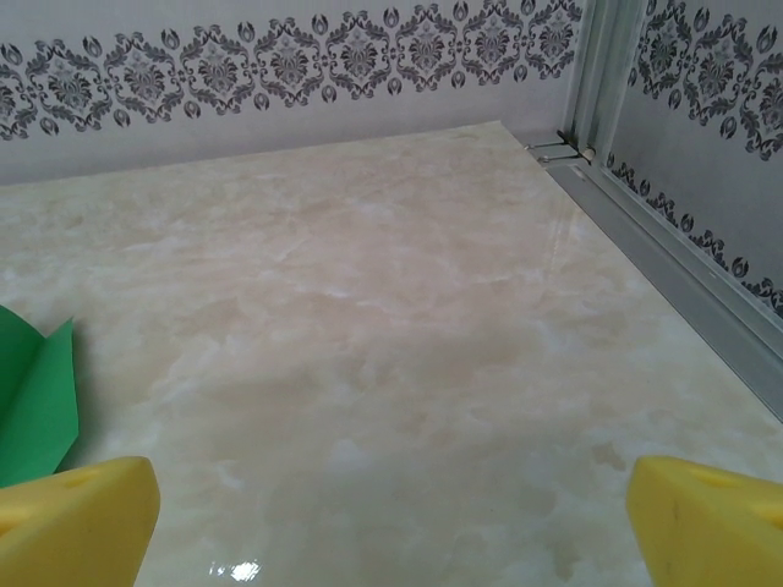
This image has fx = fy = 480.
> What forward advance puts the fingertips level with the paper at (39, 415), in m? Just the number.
0.102
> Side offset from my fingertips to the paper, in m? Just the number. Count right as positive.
-0.159
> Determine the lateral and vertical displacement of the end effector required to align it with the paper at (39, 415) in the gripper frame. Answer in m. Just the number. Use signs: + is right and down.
(-0.159, 0.068)
